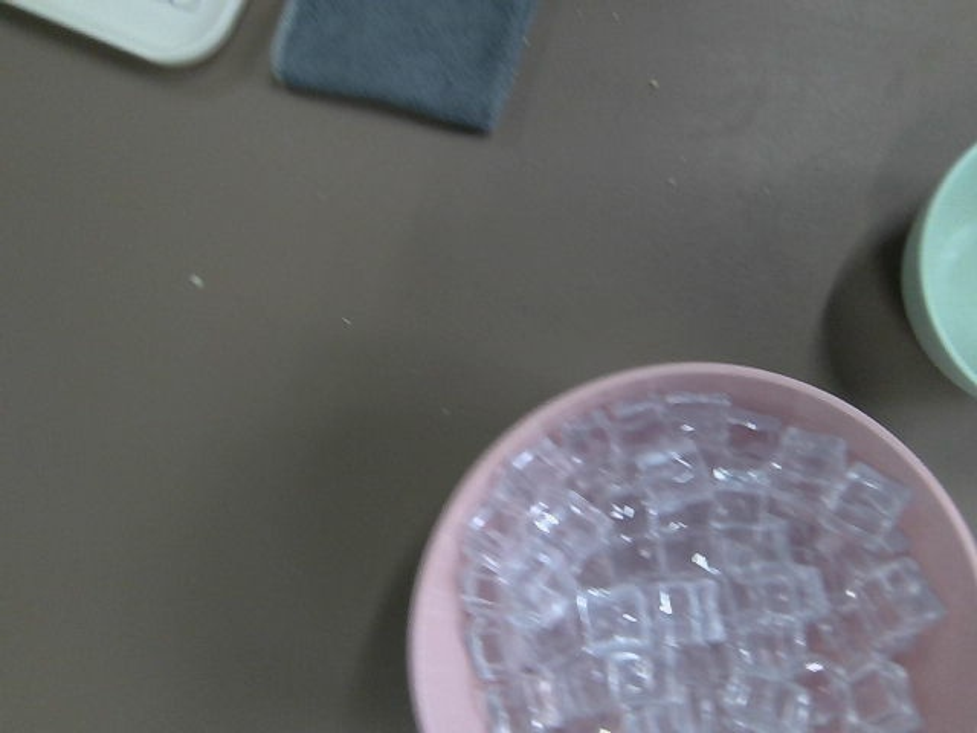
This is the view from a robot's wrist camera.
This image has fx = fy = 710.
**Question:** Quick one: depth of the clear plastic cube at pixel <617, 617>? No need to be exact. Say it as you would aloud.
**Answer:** two hundred ninety-two millimetres

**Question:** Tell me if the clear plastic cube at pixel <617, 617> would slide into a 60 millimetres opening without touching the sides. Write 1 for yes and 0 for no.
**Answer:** 1

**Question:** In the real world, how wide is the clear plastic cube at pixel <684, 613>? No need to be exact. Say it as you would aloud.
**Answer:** twenty-seven millimetres

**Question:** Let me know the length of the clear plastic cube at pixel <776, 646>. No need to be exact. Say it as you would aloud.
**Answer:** twenty-nine millimetres

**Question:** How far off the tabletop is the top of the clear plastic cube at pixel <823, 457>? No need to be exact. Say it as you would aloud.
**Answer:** seventy-seven millimetres

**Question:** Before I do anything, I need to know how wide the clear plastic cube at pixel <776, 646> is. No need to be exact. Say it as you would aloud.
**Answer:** twenty-one millimetres

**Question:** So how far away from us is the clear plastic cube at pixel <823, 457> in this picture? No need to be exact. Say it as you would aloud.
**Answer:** two hundred seventy millimetres

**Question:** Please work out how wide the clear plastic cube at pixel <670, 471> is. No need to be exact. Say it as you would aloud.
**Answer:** twenty-eight millimetres

